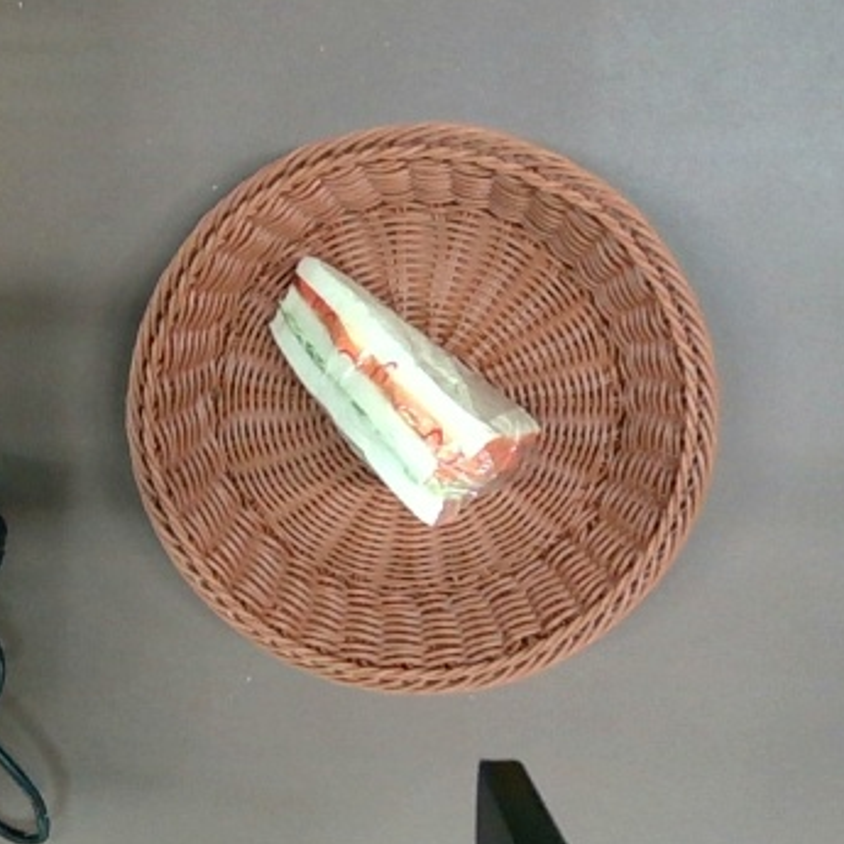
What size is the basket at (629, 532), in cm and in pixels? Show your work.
Actual size ≈ 29.1 cm
Edge pixels: (125, 408), (715, 408)
Size in pixels = 715 - 125 = 590 px
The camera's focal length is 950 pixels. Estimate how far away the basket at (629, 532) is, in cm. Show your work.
Depth = focal length × actual size / size in pixels = 950 × 29.1 / 590 = 46.9 cm
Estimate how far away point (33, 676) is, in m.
0.58
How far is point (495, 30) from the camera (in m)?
0.48
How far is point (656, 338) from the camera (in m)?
0.47
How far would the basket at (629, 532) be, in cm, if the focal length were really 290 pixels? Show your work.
Depth = focal length × actual size / size in pixels = 290 × 29.1 / 590 = 14.3 cm
